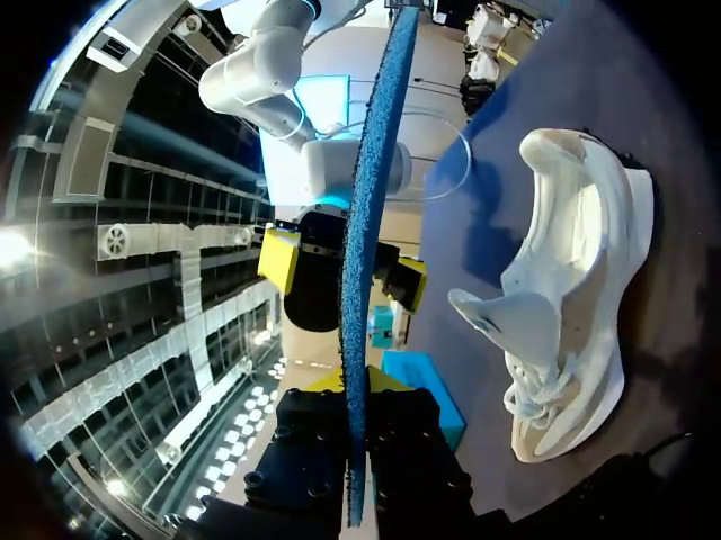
(1) Next: the surface at (300, 284) or the surface at (185, 169), which is closer to the camera?
Solution: the surface at (300, 284)
(2) Tell me the distance from the viewpoint to the surface at (348, 87).
Solution: approximately 1.20 m
(3) Could you tell me how far apart the surface at (193, 366) and the surface at (169, 260) really are?
Solution: approximately 2.06 m
(4) What's the distance from my viewpoint to the surface at (434, 387)?
Solution: approximately 0.50 m
(5) is the camera less than 2 m away from the surface at (175, 381)
Solution: nope
(6) The surface at (185, 169) to the surface at (434, 387), how far?
Solution: approximately 4.68 m
(7) What's the distance from my viewpoint to the surface at (169, 260)?
Solution: approximately 3.14 m
